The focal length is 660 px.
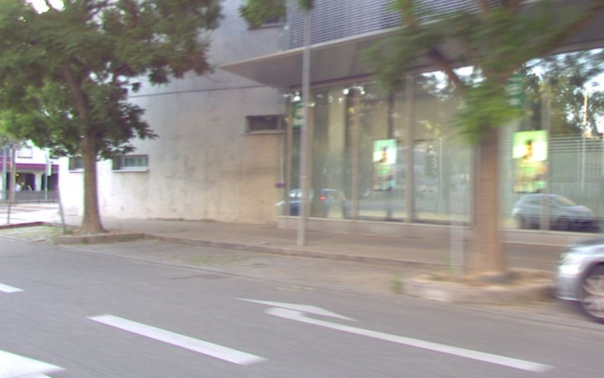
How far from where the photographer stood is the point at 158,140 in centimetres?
2045

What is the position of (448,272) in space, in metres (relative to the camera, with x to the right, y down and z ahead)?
(2.19, 1.22, 9.72)

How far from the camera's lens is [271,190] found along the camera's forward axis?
20414mm

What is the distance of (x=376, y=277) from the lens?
1047 centimetres

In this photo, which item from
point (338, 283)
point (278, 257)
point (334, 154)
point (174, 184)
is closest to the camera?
point (338, 283)

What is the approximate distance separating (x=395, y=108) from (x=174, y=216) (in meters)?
9.04

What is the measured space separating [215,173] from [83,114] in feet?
14.6

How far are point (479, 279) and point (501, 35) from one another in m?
3.07

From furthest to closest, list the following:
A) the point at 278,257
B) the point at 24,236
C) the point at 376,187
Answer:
the point at 24,236 → the point at 376,187 → the point at 278,257

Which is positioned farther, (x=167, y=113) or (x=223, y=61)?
(x=167, y=113)

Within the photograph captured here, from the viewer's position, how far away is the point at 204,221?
2187cm

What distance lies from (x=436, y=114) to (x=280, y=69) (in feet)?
13.5

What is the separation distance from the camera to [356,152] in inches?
737

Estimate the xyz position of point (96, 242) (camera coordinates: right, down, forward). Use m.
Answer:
(-5.16, 1.33, 18.15)

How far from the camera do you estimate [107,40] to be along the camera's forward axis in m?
15.3

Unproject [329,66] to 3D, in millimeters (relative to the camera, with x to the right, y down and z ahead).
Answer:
(672, -2844, 15914)

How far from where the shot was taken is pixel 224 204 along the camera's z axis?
21.4 metres

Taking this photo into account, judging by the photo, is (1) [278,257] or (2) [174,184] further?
(2) [174,184]

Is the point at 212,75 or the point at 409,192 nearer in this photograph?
the point at 409,192

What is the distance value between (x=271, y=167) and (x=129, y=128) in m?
4.59

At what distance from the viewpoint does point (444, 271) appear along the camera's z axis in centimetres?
975

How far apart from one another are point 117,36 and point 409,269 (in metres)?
10.6

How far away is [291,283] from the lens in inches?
409
